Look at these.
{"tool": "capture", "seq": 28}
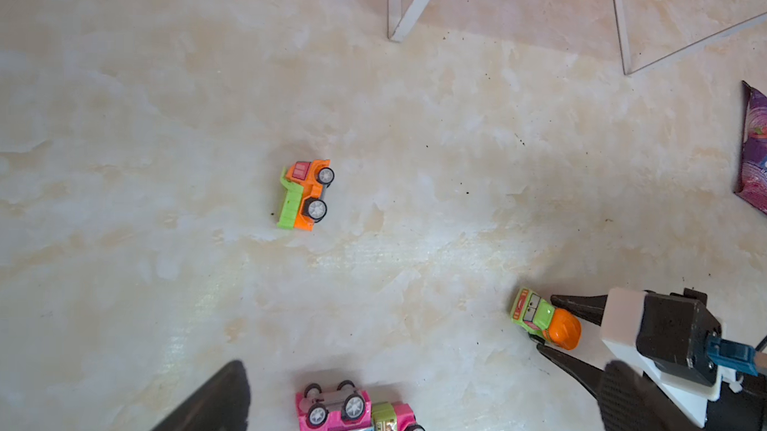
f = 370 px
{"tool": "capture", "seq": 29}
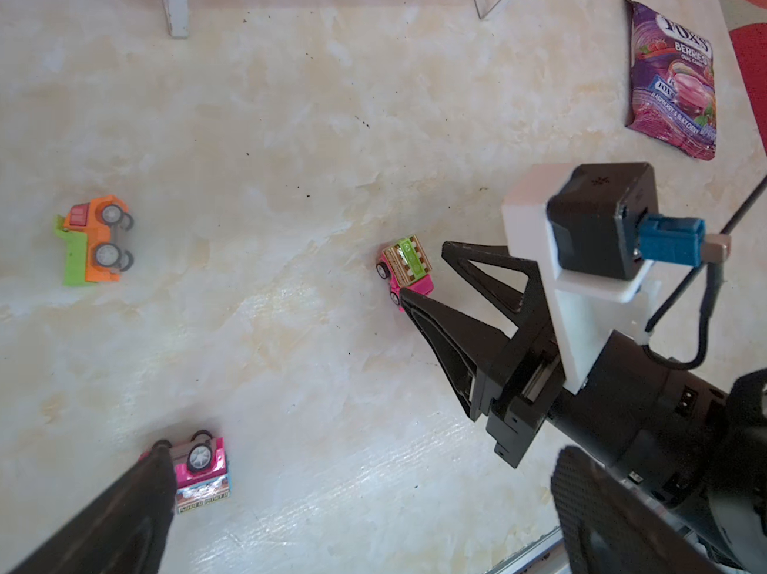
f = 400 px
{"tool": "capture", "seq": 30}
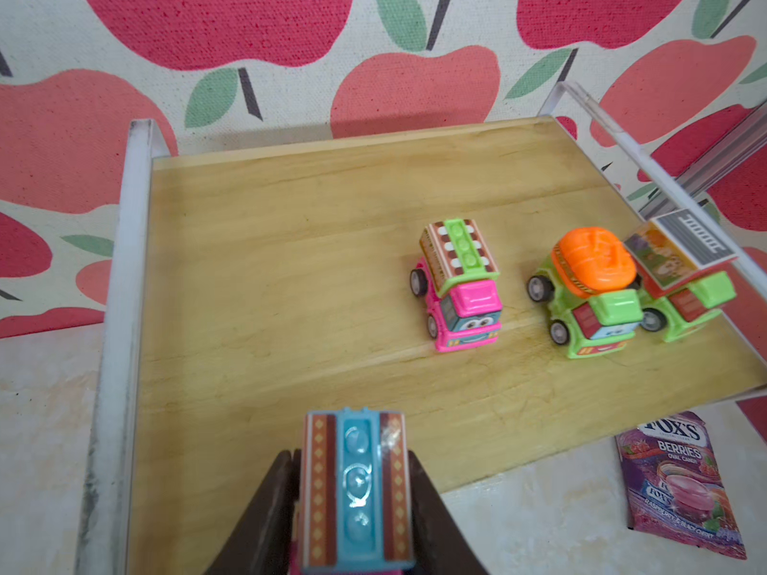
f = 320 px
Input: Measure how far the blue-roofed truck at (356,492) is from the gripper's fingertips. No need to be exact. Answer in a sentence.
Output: From the fingertips, the distance to the blue-roofed truck at (356,492) comes to 2 centimeters.
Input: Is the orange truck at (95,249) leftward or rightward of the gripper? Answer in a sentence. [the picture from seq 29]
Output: To grasp the orange truck at (95,249), the jaws have to slide left.
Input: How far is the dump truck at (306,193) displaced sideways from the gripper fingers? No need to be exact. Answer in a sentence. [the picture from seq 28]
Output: The left/right gap between the gripper fingers and the dump truck at (306,193) measures 8 centimeters left.
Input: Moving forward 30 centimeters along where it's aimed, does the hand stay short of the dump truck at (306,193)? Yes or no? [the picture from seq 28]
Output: no
